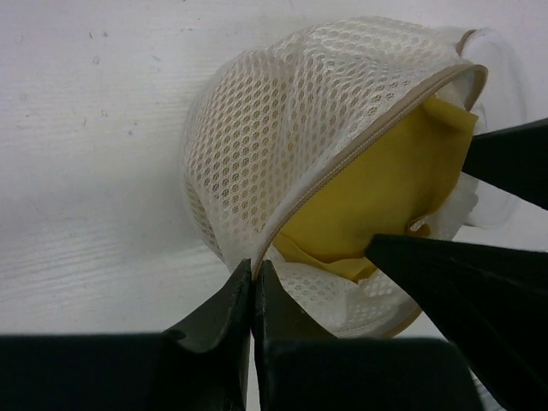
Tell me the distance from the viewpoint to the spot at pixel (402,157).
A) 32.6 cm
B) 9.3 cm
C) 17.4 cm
C

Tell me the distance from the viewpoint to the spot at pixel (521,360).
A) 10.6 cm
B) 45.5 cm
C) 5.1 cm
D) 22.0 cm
A

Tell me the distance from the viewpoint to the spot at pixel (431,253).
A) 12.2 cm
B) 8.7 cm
A

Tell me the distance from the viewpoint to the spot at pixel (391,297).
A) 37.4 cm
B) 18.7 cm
B

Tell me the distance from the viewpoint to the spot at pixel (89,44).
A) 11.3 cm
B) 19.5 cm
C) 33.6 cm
B

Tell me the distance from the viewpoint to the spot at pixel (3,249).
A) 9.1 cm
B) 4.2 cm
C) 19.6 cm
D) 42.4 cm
C

